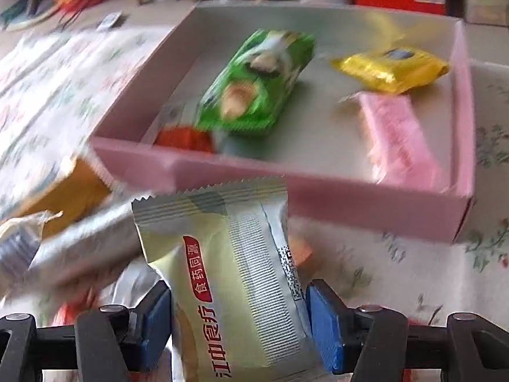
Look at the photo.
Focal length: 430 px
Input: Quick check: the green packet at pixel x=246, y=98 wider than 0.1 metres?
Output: no
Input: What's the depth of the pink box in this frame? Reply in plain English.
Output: I'd estimate 0.304 metres.
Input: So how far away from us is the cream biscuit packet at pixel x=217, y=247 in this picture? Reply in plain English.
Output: Approximately 0.142 metres.
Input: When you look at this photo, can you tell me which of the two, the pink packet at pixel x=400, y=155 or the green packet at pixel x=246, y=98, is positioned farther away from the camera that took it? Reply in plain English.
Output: Probably the green packet.
